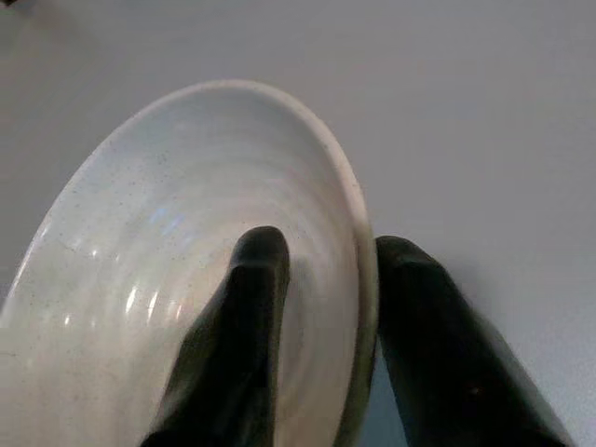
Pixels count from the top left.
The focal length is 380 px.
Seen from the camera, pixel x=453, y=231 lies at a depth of 0.12 m.
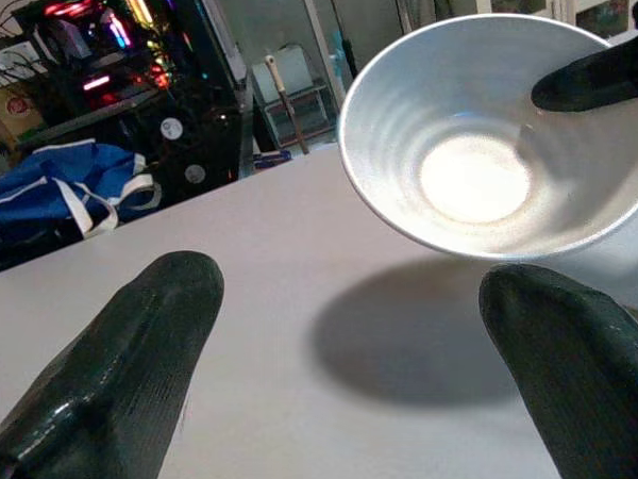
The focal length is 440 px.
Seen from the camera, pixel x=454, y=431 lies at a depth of 0.23 m.
